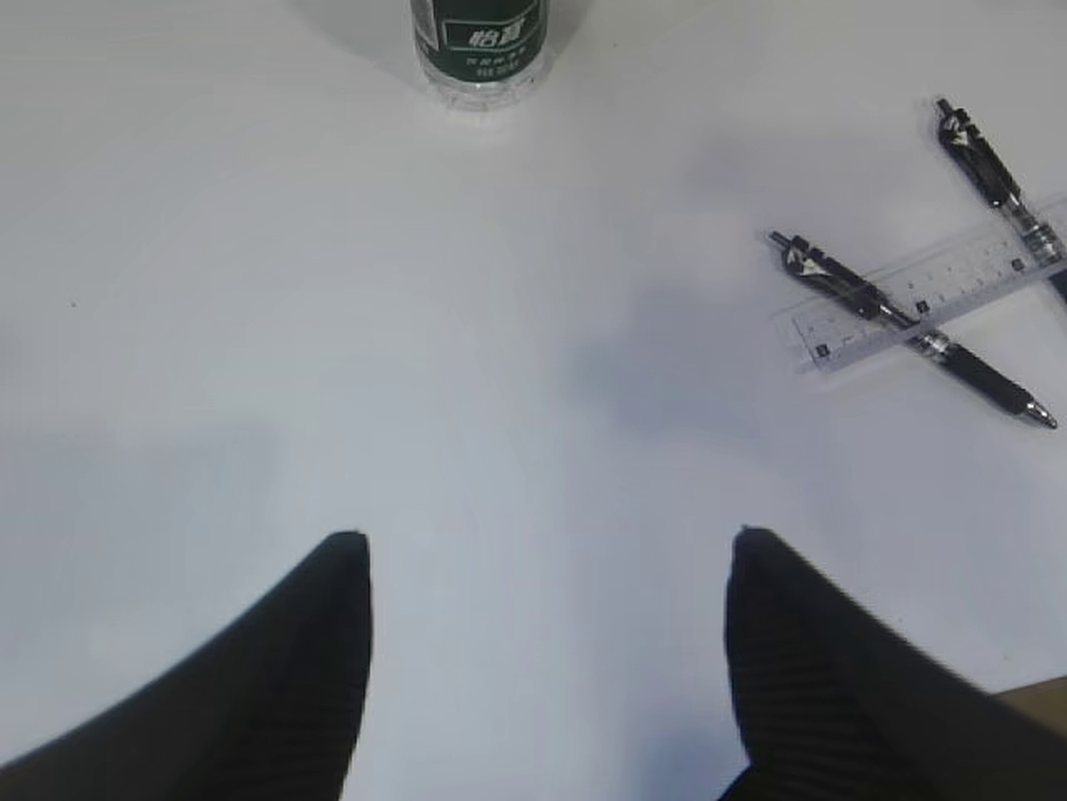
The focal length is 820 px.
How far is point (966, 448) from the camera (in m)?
0.362
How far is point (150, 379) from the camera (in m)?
0.351
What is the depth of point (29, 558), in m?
0.331
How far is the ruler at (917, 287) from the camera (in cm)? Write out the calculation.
Real size ≈ 3.1 cm
Opposite edges: (907, 263), (934, 325)
Size in the image = sqrt((934 - 907)^2 + (325 - 263)^2) = 68 px
Distance = focal length * real size / size in the image = 820 * 3.1 / 68 = 37.4 cm
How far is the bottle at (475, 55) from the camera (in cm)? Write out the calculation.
Real size ≈ 5.6 cm
Opposite edges: (419, 55), (546, 55)
Size in the image = 546 - 419 = 127 px
Distance = focal length * real size / size in the image = 820 * 5.6 / 127 = 36.2 cm
